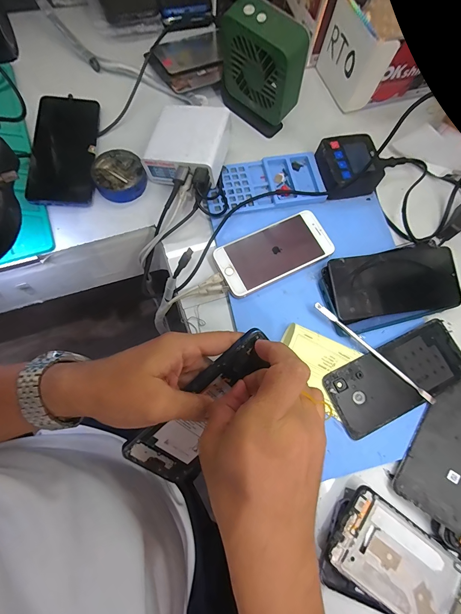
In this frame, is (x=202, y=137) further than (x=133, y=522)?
Yes

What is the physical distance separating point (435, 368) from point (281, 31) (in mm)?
401

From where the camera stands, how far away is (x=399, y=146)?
432 millimetres

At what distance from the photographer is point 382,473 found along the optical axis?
11.80 inches

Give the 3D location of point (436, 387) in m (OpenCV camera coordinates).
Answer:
(0.225, 0.089, 0.320)

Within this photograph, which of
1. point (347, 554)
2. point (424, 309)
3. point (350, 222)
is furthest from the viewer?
point (350, 222)

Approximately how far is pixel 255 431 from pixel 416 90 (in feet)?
1.812

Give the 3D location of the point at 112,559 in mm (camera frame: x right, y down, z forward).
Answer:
(-100, 214, 238)

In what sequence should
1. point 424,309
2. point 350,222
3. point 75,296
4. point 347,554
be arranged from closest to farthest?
point 347,554 < point 424,309 < point 350,222 < point 75,296

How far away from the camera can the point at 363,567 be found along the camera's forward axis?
0.255 m

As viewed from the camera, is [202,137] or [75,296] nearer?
[202,137]

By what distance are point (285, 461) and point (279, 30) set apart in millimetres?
417

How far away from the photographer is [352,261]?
34.4 centimetres

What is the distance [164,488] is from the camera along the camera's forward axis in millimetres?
368

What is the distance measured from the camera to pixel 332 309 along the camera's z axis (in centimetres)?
33.4

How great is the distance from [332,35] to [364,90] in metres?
0.086

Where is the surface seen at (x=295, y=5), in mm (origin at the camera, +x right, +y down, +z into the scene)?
(93, -432, 451)

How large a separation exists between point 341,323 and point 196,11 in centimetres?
51.8

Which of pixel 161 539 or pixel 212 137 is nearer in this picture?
pixel 161 539

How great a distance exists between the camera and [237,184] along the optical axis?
0.385 meters

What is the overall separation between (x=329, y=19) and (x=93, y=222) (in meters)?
0.419

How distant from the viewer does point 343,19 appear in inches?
16.03

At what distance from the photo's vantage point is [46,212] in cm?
36.2
